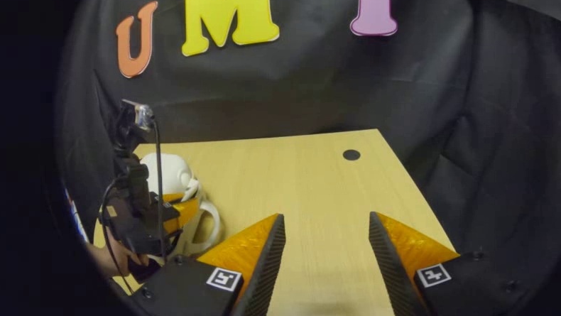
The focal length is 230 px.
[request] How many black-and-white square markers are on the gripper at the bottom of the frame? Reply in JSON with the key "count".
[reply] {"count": 2}
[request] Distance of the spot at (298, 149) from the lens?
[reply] about 73.9 cm
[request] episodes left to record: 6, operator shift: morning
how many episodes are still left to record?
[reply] 6 episodes
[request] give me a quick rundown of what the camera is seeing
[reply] A gripper with two dark jaws is open over a pale wooden table. Behind it hangs a black cloth backdrop with some colourful letters on it. On the left there's a white object with a handle, partly hidden behind another dark device with a cable.
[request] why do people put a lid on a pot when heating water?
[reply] A lid traps heat and steam, so the water boils faster.
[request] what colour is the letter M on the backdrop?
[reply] The letter M is yellow.
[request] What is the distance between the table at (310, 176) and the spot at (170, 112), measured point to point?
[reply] about 60.0 cm
